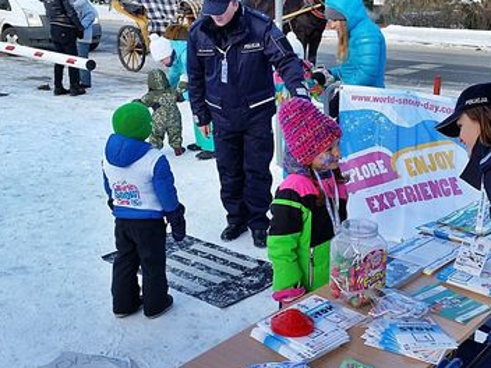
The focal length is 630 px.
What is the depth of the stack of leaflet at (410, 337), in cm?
217.0
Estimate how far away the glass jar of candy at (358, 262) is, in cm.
247.1
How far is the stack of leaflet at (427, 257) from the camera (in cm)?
292.8
